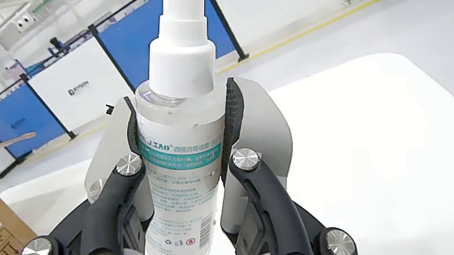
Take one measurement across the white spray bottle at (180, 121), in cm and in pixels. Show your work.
Physical span ≈ 3.3 cm
Endpoints: (137, 121), (223, 121)
Span in pixels = 223 - 137 = 86 px
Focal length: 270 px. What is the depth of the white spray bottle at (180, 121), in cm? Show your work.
Depth = focal length × physical span / span in pixels = 270 × 3.3 / 86 = 10.4 cm
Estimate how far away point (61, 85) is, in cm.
379.4
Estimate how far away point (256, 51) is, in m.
2.925
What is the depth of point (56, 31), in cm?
539.0
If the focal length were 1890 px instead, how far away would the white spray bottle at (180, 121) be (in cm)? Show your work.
Depth = focal length × physical span / span in pixels = 1890 × 3.3 / 86 = 72.5 cm
